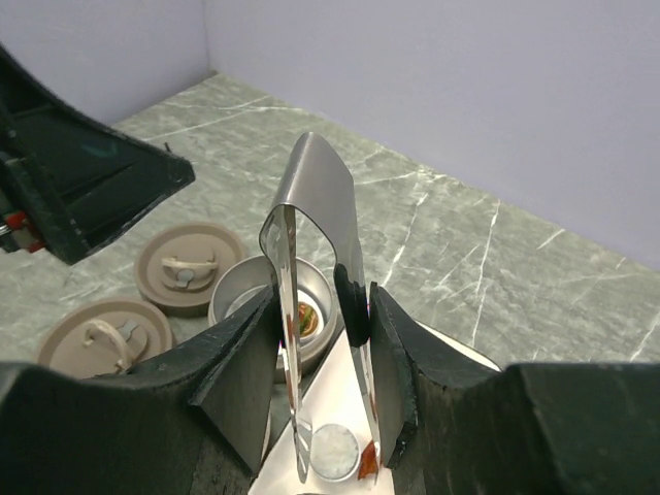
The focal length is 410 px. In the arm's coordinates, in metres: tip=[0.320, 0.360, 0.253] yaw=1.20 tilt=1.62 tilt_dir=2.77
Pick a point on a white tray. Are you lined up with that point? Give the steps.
White tray: pixel (333, 399)
Spot straight below the gripper: (323, 295)
Gap right in the picture ≈ 0.019 m
Gap up in the picture ≈ 0.047 m (as if seen from straight overhead; perspective puts the point's pixel below the landing spot)
Picture right, in the arm's axes = (cos(yaw), sin(yaw)) = (cos(1.20), sin(1.20)) = (0.362, 0.932)
Picture up, in the arm's axes = (-sin(yaw), cos(yaw)) = (-0.932, 0.362)
Move = gap right × picture right + gap up × picture up = 0.019 × (0.362, 0.932) + 0.047 × (-0.932, 0.362) = (-0.037, 0.035) m
Goal = tip + move = (0.320, 0.360) + (-0.037, 0.035) = (0.283, 0.395) m
Distance to move = √((-0.037)² + 0.035²) = 0.051 m
Lined up (within 0.02 m)? 0.051 ≥ 0.02, so no
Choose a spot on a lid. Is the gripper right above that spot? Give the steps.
Lid: pixel (182, 263)
Spot straight below the gripper: (323, 295)
Gap right in the picture ≈ -0.134 m
Gap up in the picture ≈ 0.168 m
Picture right, in the arm's axes = (cos(yaw), sin(yaw)) = (cos(1.20), sin(1.20)) = (0.362, 0.932)
Picture up, in the arm's axes = (-sin(yaw), cos(yaw)) = (-0.932, 0.362)
Move = gap right × picture right + gap up × picture up = -0.134 × (0.362, 0.932) + 0.168 × (-0.932, 0.362) = (-0.205, -0.064) m
Goal = tip + move = (0.320, 0.360) + (-0.205, -0.064) = (0.115, 0.296) m
Distance to move = √((-0.205)² + (-0.064)²) = 0.215 m
Lined up (within 0.02 m)? 0.215 ≥ 0.02, so no
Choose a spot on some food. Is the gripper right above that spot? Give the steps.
Food: pixel (307, 317)
Spot straight below the gripper: (323, 295)
Gap right in the picture ≈ -0.007 m
Gap up in the picture ≈ 0.122 m (as if seen from straight overhead; perspective puts the point's pixel below the landing spot)
Picture right, in the arm's axes = (cos(yaw), sin(yaw)) = (cos(1.20), sin(1.20)) = (0.362, 0.932)
Picture up, in the arm's axes = (-sin(yaw), cos(yaw)) = (-0.932, 0.362)
Move = gap right × picture right + gap up × picture up = -0.007 × (0.362, 0.932) + 0.122 × (-0.932, 0.362) = (-0.116, 0.038) m
Goal = tip + move = (0.320, 0.360) + (-0.116, 0.038) = (0.204, 0.398) m
Distance to move = √((-0.116)² + 0.038²) = 0.122 m
Lined up (within 0.02 m)? 0.122 ≥ 0.02, so no
